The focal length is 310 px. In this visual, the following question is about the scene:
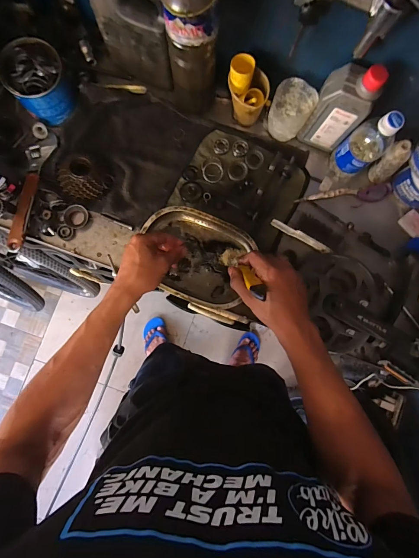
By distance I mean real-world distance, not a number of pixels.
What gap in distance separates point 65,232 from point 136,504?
0.48 metres

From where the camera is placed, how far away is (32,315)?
1.41m

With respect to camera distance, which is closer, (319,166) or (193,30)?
(193,30)

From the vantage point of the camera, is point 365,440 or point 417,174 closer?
point 365,440

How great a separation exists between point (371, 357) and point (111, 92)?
70.4 cm

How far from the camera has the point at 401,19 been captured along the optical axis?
0.39 m

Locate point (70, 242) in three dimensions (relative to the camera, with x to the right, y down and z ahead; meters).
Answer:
(-0.262, -0.068, 0.580)

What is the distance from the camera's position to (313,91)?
525 mm

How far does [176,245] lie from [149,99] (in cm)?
31.3

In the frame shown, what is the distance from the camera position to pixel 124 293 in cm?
43.0

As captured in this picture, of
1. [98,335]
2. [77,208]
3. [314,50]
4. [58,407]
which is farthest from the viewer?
[77,208]

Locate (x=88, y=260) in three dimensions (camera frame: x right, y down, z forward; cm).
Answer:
(-23.4, -3.5, 59.3)

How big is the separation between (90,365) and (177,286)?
0.20 m

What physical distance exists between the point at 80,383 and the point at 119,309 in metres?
0.11

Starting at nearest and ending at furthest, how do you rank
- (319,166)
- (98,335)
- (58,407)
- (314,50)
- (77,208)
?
(58,407), (98,335), (314,50), (77,208), (319,166)

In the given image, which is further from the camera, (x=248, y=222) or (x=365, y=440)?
(x=248, y=222)

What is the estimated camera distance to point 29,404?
362 mm

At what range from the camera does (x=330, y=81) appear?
0.50m

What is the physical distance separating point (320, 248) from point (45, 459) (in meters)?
0.54

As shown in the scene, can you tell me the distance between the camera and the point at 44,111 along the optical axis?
552 millimetres

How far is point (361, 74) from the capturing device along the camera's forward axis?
1.519 ft

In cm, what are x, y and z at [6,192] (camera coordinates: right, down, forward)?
(-36.0, -15.3, 54.5)

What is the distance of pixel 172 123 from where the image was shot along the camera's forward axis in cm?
60.2
